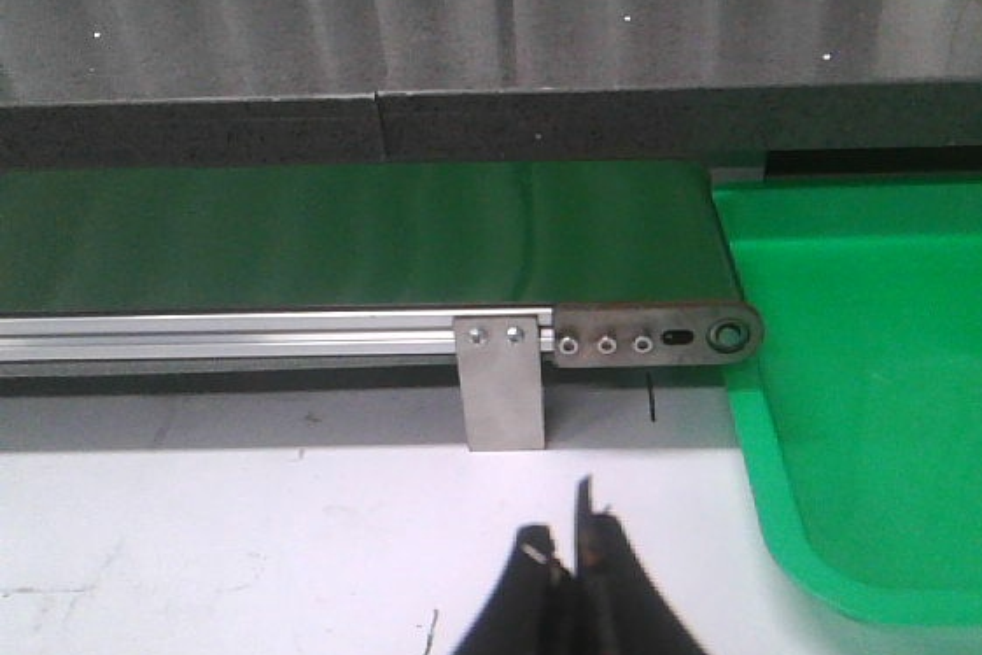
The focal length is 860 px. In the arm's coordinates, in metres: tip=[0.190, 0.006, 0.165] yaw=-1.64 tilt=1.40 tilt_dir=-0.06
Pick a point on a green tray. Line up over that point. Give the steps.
Green tray: pixel (946, 407)
Spot straight below the gripper: below the image
Offset right in the image ~ 0.161 m
Offset up in the image ~ 0.236 m
Image right, in the arm's axes = (cos(yaw), sin(yaw)) = (cos(-1.64), sin(-1.64)) = (-0.069, -0.998)
Image up, in the arm's axes = (-sin(yaw), cos(yaw)) = (0.998, -0.069)
Move = offset right * image right + offset up * image up = 0.161 * (-0.069, -0.998) + 0.236 * (0.998, -0.069) = (0.224, -0.177) m
Goal = tip + move = (0.190, 0.006) + (0.224, -0.177) = (0.414, -0.171) m
Distance to move = sqrt(0.224**2 + (-0.177)**2) = 0.285 m
Already lined up (within 0.02 m)? 0.285 >= 0.02, so no
